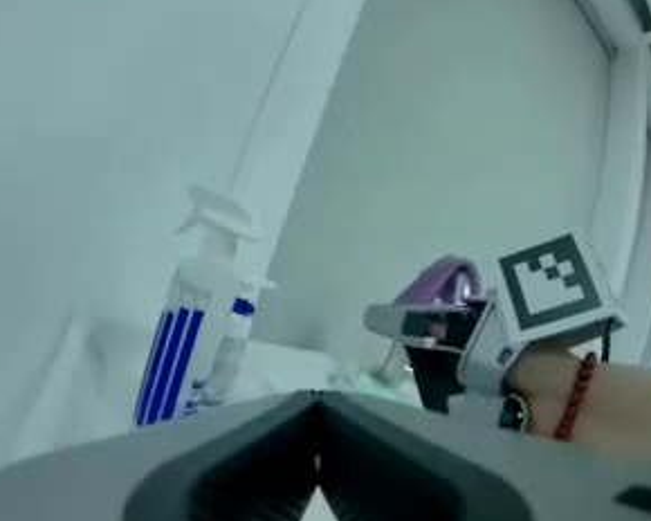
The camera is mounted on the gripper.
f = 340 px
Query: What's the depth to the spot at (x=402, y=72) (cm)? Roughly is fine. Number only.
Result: 76
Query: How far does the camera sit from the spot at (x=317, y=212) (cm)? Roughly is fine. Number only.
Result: 73
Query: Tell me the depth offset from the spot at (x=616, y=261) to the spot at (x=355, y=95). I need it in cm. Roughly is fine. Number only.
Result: -59
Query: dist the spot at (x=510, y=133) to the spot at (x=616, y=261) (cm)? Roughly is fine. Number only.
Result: 89
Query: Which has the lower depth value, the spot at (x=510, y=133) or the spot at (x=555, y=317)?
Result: spot at (x=555, y=317)
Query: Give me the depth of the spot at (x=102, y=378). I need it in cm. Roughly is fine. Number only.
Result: 35
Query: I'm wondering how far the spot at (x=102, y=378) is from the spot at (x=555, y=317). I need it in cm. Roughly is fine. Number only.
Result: 44
